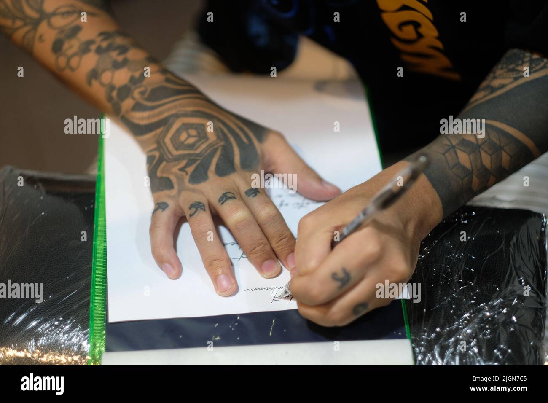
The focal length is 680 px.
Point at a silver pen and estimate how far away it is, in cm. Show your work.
Position in the image: (380, 203)
Opposite edges: (278, 297), (427, 158)
Apparent size = √((427 - 278)² + (297 - 158)²) = 204 px
Real size ≈ 13.3 cm
Distance from the camera = focal length × real size / apparent size = 680 × 13.3 / 204 = 44.3 cm
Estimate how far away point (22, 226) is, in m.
0.582
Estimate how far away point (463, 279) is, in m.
0.540
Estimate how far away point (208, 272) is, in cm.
54.0
